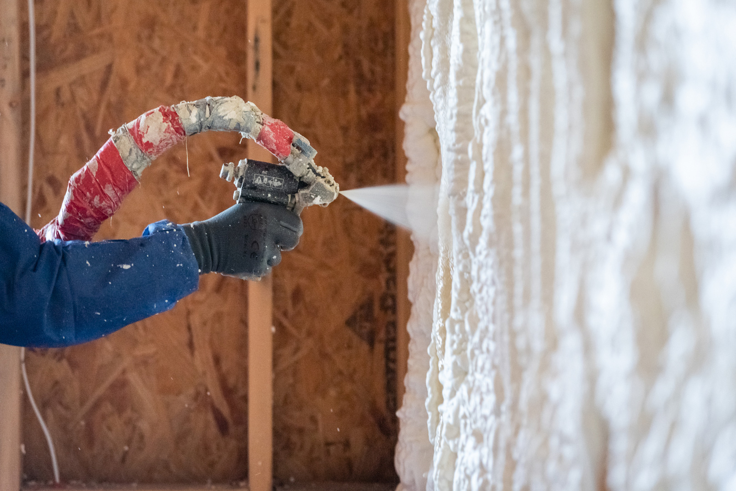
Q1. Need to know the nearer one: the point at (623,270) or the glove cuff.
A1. the point at (623,270)

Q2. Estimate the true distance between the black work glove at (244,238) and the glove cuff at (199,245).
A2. 0.052 m

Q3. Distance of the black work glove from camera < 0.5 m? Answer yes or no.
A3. no

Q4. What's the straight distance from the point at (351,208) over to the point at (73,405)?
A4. 0.548 m

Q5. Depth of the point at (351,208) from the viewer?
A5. 1.144 m

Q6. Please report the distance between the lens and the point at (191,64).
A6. 1.108 m

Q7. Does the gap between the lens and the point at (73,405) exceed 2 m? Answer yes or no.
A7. no

